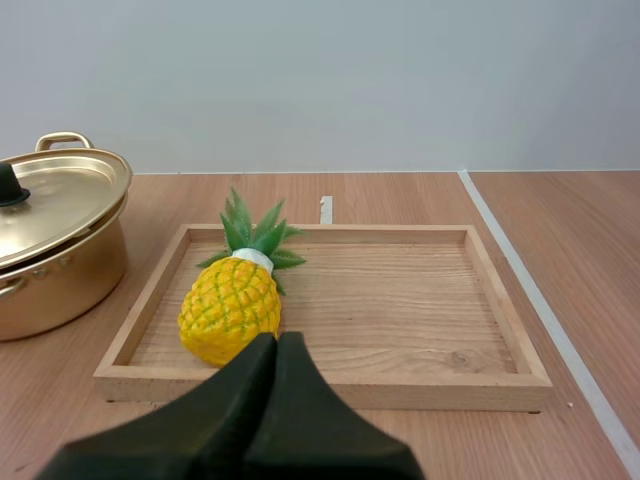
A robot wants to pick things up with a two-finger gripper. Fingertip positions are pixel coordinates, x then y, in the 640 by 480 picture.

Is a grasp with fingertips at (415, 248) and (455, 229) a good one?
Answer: No

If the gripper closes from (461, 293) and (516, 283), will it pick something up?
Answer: Yes

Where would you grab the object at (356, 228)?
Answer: [[473, 297], [514, 297]]

